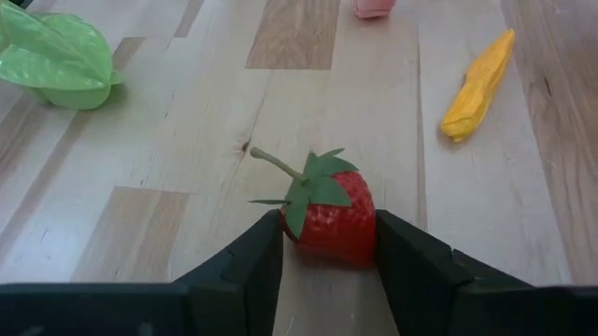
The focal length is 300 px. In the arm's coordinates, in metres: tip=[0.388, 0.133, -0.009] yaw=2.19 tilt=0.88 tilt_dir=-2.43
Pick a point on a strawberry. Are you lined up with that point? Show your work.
Strawberry: pixel (327, 211)
Spot straight below the gripper: (328, 223)
Offset right in the image ≈ 0.000 m
Offset up in the image ≈ -0.003 m
Image right, in the arm's axes = (cos(yaw), sin(yaw)) = (cos(2.19), sin(2.19)) = (-0.580, 0.814)
Image up, in the arm's axes = (-sin(yaw), cos(yaw)) = (-0.814, -0.580)
Move = offset right · image right + offset up · image up = 0.000 · (-0.580, 0.814) + (-0.003) · (-0.814, -0.580) = (0.002, 0.002) m
Target = tip + move = (0.388, 0.133) + (0.002, 0.002) = (0.390, 0.135) m
Distance to move = √(0.002² + 0.002²) = 0.003 m
Lined up (within 0.02 m)? 0.003 < 0.02, so yes
